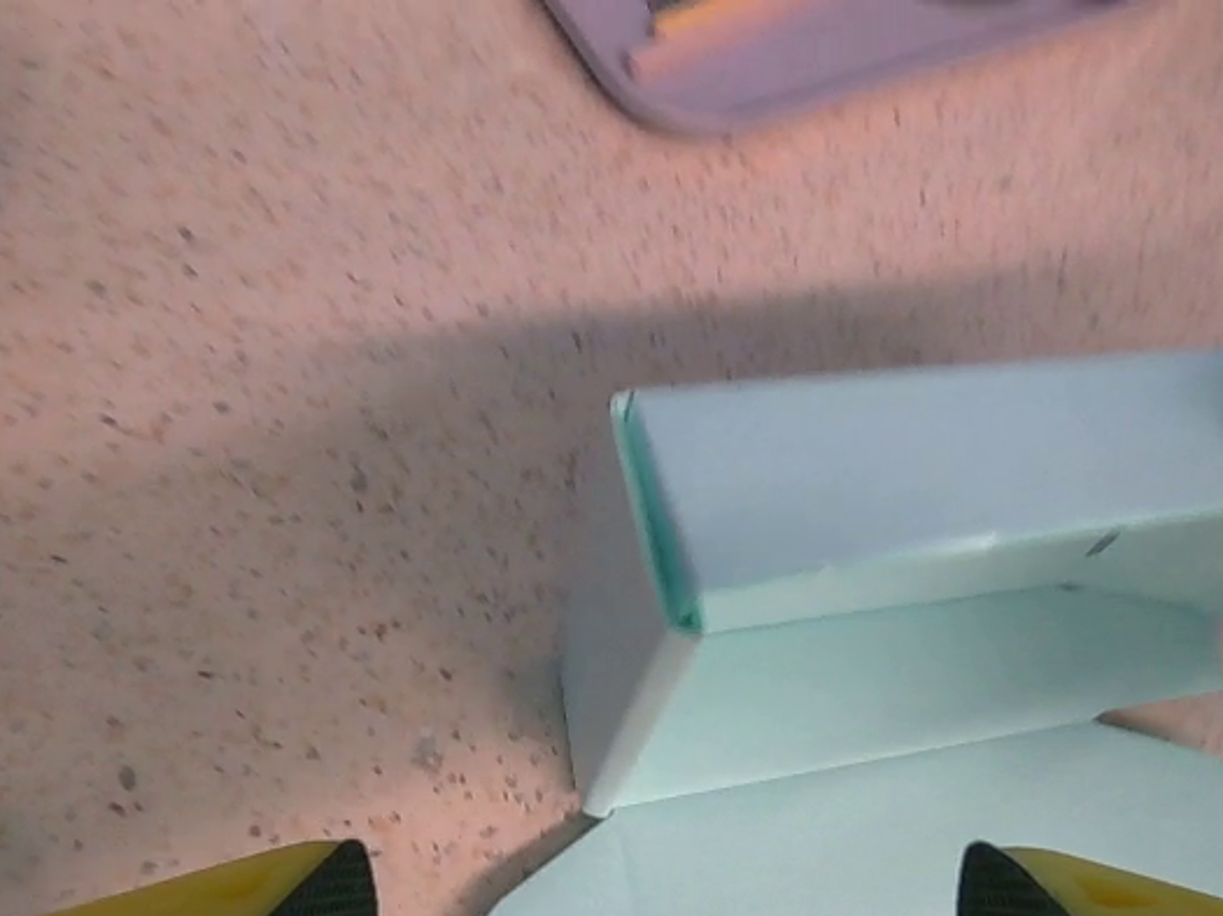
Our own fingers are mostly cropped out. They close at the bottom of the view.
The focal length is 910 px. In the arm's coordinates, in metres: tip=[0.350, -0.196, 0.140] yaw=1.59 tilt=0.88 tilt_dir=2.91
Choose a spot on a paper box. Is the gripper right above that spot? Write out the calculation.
Paper box: at (867, 600)
Going straight down, the gripper lands at: (511, 902)
Offset right in the image: about 0.092 m
Offset up in the image: about 0.078 m
Image right, in the arm's axes = (cos(yaw), sin(yaw)) = (cos(1.59), sin(1.59)) = (-0.019, 1.000)
Image up, in the arm's axes = (-sin(yaw), cos(yaw)) = (-1.000, -0.019)
Move = offset right * image right + offset up * image up = 0.092 * (-0.019, 1.000) + 0.078 * (-1.000, -0.019) = (-0.080, 0.091) m
New position = tip + move = (0.350, -0.196) + (-0.080, 0.091) = (0.270, -0.105) m
Distance to move = sqrt((-0.080)^2 + 0.091^2) = 0.121 m
Lined up (within 0.02 m)? 0.121 >= 0.02, so no
